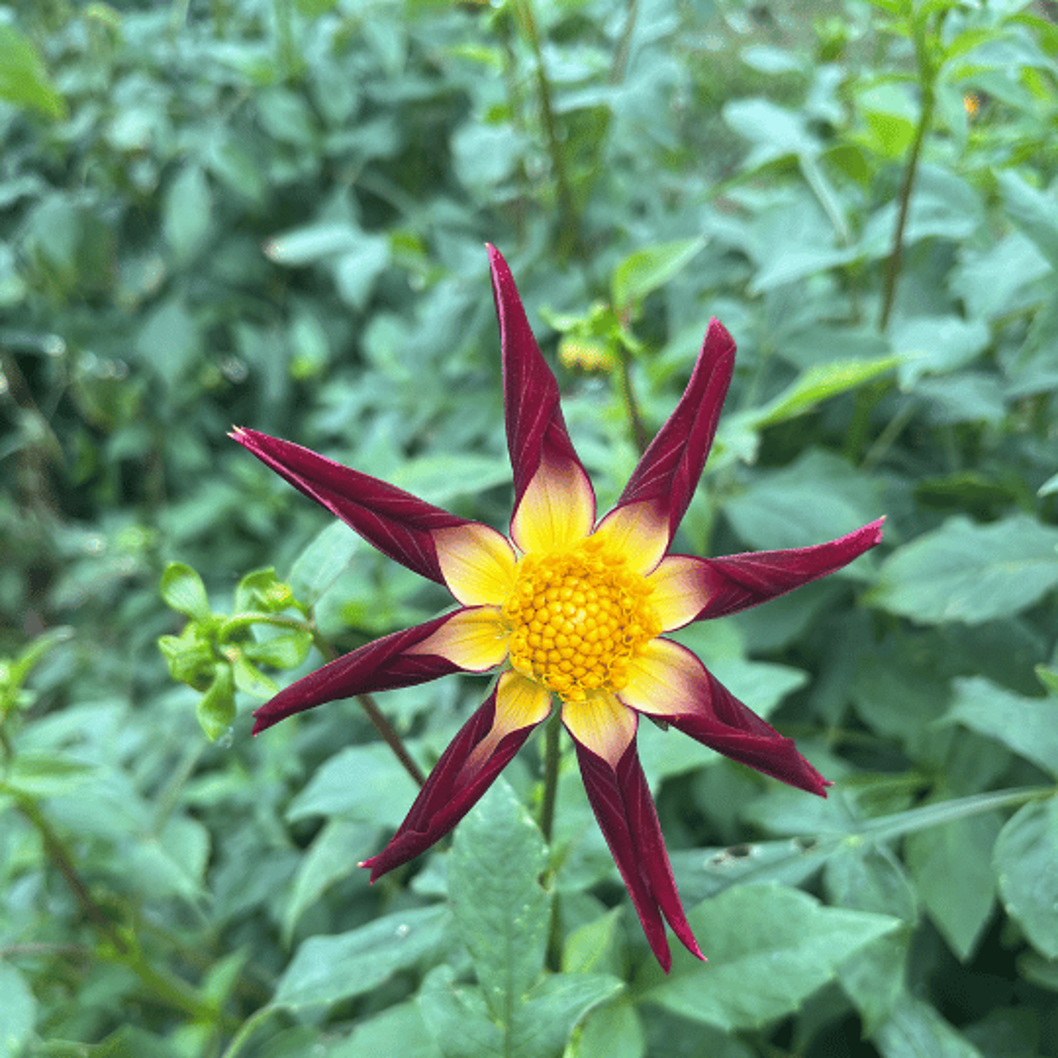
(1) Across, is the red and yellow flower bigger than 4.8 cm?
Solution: yep
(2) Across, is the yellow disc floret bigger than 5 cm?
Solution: nope
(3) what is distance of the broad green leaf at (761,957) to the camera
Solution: approx. 20.1 cm
